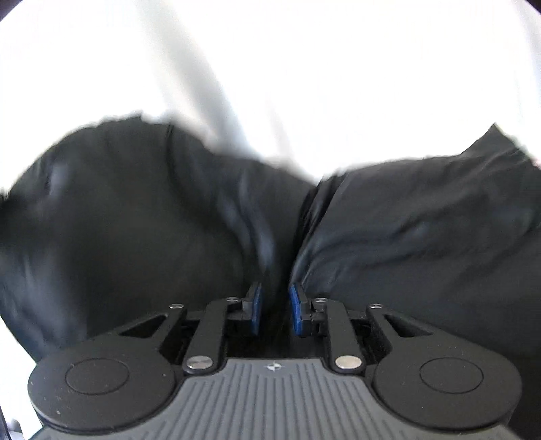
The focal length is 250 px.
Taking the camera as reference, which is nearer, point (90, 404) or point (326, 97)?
point (90, 404)

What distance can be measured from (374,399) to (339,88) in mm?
478

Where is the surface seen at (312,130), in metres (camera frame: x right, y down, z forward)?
(0.075, -0.203, 0.458)

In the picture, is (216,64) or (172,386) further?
(216,64)

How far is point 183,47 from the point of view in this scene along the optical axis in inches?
14.71

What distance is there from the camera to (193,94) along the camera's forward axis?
0.434 m

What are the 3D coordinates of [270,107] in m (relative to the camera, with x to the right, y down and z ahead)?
(-0.007, -0.244, 0.444)

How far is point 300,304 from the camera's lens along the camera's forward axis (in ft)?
0.348

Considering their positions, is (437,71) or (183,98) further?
(183,98)

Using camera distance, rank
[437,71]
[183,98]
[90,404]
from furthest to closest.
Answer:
1. [183,98]
2. [437,71]
3. [90,404]

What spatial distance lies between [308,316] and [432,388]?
0.061m

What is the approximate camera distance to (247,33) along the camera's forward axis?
1.172 feet

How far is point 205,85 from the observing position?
16.71 inches

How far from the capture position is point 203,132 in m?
0.478

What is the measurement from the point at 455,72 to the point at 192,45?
51.2cm

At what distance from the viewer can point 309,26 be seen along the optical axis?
333 mm

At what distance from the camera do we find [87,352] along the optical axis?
0.167ft

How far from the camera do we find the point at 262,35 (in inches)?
14.04

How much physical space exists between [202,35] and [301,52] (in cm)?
19.7

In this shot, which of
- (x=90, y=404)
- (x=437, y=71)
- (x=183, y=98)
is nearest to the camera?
(x=90, y=404)

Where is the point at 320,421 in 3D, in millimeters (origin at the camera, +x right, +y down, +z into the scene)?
(9, 37, 39)

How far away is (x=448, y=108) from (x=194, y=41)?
512 millimetres

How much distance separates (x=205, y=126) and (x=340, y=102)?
0.272 metres
